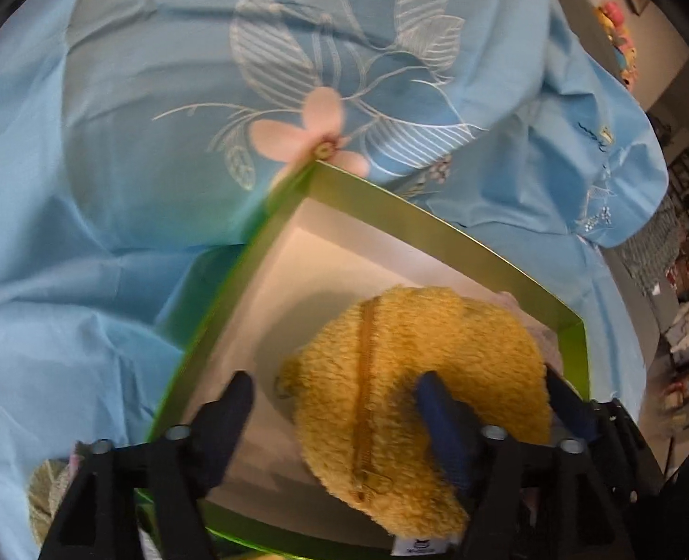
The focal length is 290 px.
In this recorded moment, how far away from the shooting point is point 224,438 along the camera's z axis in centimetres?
7.3

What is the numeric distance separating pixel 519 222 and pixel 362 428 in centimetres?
39.3

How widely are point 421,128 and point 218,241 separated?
0.518 feet

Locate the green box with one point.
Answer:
[227,326]

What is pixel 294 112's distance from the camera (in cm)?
13.6

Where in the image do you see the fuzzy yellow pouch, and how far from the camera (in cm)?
(414,338), 12.0 cm

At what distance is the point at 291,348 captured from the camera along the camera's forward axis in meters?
0.179

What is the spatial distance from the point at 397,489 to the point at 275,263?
16.4cm

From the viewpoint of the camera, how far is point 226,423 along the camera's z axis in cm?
7.7

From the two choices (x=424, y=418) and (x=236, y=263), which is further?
(x=236, y=263)

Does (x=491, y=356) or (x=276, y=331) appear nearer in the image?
(x=491, y=356)

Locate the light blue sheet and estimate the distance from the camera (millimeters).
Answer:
(106, 190), 106 millimeters

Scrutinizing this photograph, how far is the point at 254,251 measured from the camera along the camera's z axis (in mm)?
138

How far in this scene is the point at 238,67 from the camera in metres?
0.103

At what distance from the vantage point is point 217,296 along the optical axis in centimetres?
11.1

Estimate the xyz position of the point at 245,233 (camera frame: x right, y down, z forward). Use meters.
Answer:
(-0.064, -0.031, 0.179)

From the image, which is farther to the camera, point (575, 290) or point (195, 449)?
point (575, 290)

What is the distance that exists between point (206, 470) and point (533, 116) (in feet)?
1.363

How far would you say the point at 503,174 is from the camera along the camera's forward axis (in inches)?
11.64

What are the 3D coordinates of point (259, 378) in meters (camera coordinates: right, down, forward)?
(-0.051, 0.059, 0.162)

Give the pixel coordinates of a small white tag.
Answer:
[417, 548]
